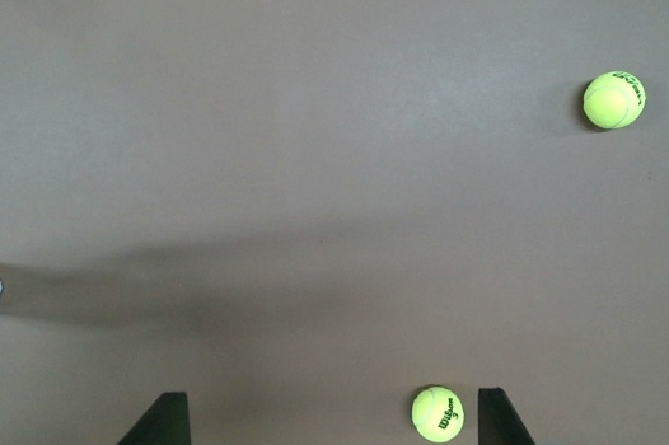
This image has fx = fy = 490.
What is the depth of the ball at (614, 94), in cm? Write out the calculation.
Physical size: about 6.4 cm
Edge pixels: (614, 71), (614, 127)
Apparent size = 127 - 71 = 56 px
Depth = focal length * physical size / apparent size = 490 * 6.4 / 56 = 56.0 cm
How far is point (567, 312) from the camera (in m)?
0.658
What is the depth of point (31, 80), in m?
0.645
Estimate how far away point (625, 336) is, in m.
0.659
